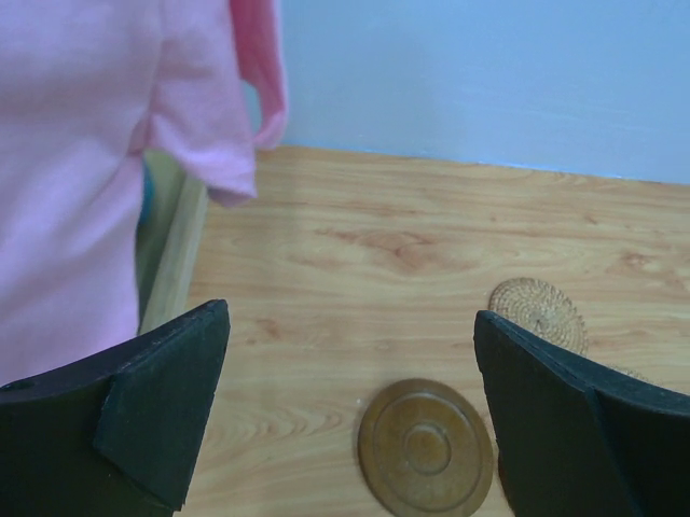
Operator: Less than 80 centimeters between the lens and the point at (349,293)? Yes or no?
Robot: yes
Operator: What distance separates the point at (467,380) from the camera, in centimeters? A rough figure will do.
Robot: Depth: 38 centimeters.
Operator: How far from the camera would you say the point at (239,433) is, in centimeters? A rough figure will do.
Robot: The depth is 31 centimeters.
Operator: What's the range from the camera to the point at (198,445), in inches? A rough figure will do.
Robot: The point at (198,445) sits about 5 inches away.
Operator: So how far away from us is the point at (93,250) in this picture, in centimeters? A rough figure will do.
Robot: It's roughly 17 centimeters from the lens.
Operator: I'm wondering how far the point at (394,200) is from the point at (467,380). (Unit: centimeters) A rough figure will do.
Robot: Just about 22 centimeters.
